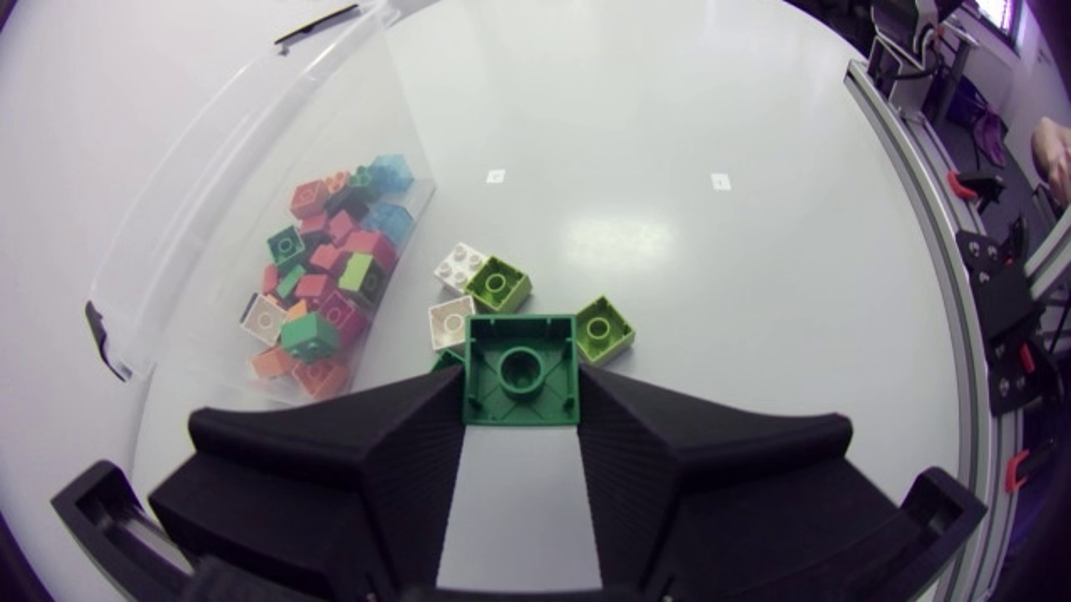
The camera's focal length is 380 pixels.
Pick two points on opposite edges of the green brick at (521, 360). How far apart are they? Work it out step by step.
Actual size ≈ 3.2 cm
Endpoints: (521, 316), (521, 425)
Size in pixels = 425 - 316 = 109 px
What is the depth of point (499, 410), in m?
0.105
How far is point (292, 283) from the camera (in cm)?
19.1
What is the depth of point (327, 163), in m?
0.202
